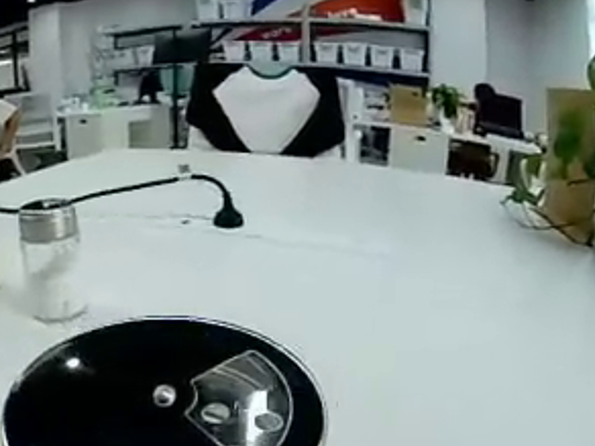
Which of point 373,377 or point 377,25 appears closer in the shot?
point 373,377

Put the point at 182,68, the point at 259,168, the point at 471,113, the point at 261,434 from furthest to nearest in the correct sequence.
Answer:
1. the point at 182,68
2. the point at 471,113
3. the point at 259,168
4. the point at 261,434

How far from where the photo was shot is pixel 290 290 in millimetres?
371

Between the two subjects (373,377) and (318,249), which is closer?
(373,377)

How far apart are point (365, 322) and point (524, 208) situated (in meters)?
0.645

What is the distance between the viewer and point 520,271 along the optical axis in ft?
1.545

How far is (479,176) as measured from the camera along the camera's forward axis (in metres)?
3.412

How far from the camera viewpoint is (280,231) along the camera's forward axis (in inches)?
20.45

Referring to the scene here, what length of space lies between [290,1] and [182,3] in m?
1.438

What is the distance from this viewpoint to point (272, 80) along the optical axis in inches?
50.73

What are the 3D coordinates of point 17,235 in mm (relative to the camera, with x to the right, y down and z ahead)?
(-346, 8, 454)

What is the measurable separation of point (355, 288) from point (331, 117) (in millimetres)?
969

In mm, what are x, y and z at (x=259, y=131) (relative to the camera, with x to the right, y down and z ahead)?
(-103, -272, 1257)

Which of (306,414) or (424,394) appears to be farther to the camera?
(424,394)

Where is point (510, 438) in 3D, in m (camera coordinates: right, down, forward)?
(0.138, 0.118, 0.213)

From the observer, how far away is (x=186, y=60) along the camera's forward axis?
144.48 inches

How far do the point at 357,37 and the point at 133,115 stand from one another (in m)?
2.803

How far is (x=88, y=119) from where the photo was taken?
3.125m

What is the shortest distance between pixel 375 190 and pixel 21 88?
20.329ft

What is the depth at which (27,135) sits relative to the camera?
3143mm

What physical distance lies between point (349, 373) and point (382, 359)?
3.1cm

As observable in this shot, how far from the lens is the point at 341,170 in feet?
3.149

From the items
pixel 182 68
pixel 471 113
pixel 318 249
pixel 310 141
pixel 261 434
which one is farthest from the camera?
pixel 182 68
